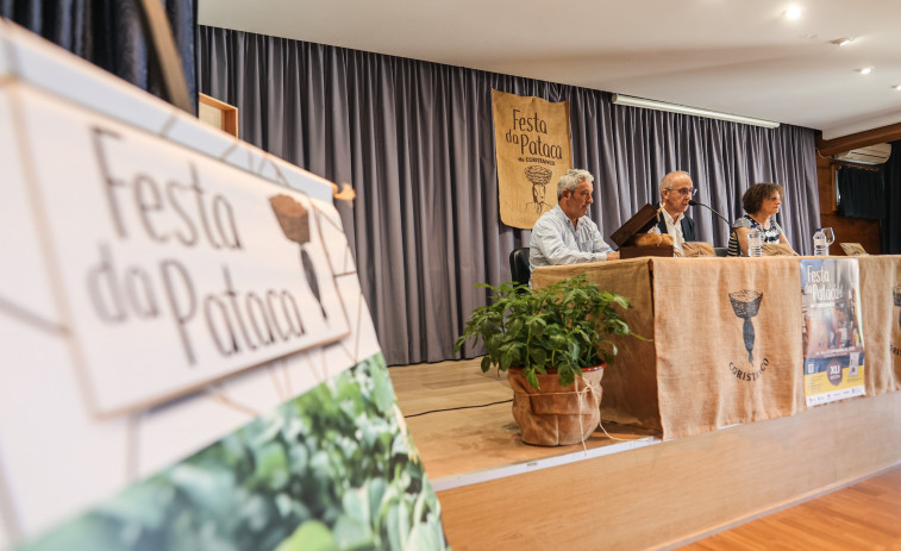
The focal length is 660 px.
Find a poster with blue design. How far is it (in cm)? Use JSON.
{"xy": [832, 330], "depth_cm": 324.2}
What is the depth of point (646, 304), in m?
2.710
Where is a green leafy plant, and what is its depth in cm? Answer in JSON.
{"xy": [548, 327], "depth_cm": 255.4}
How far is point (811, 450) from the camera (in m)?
3.128
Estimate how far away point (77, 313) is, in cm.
90.8
